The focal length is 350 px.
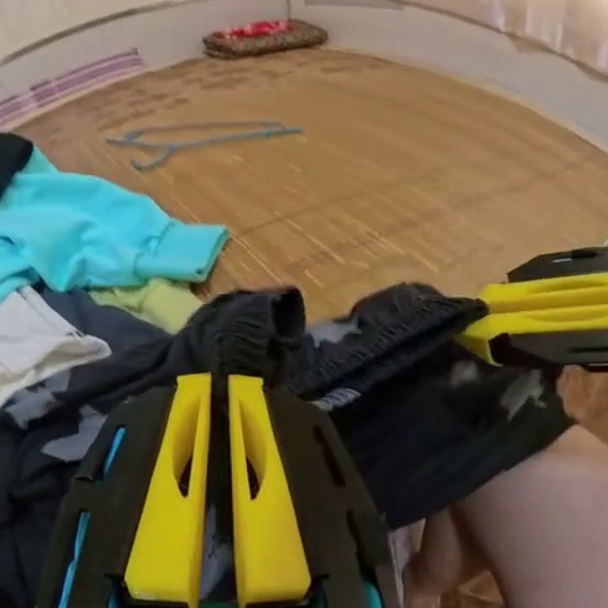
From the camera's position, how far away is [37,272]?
298 mm

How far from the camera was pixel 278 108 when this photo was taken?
793mm

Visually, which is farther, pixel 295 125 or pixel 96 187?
pixel 295 125

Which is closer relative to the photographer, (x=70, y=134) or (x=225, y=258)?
(x=225, y=258)

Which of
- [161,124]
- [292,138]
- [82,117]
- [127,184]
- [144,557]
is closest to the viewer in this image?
[144,557]

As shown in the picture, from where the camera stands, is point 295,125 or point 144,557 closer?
point 144,557

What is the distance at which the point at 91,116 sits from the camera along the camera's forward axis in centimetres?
95.5

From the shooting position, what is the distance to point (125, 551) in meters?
0.05

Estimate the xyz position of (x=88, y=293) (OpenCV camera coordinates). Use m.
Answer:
(-0.225, -0.020, 0.325)

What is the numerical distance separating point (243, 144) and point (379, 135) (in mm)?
260

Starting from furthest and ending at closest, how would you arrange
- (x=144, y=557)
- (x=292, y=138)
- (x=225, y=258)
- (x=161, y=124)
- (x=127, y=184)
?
(x=161, y=124) → (x=292, y=138) → (x=127, y=184) → (x=225, y=258) → (x=144, y=557)

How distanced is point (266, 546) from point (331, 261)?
336 mm

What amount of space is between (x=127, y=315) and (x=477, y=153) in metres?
0.69

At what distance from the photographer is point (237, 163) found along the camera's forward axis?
22.22 inches

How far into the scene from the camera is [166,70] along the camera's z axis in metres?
1.42

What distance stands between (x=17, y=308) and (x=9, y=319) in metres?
0.02

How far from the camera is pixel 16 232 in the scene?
0.29 m

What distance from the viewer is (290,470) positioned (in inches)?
3.12

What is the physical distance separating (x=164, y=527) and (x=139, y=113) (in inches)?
43.18

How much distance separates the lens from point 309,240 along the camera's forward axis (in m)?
0.41

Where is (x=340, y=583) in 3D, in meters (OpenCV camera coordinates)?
(0.010, 0.053, 0.054)

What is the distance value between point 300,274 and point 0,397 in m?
0.30

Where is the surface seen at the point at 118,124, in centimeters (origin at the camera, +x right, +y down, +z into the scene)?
(-47.0, -51.7, 81.8)
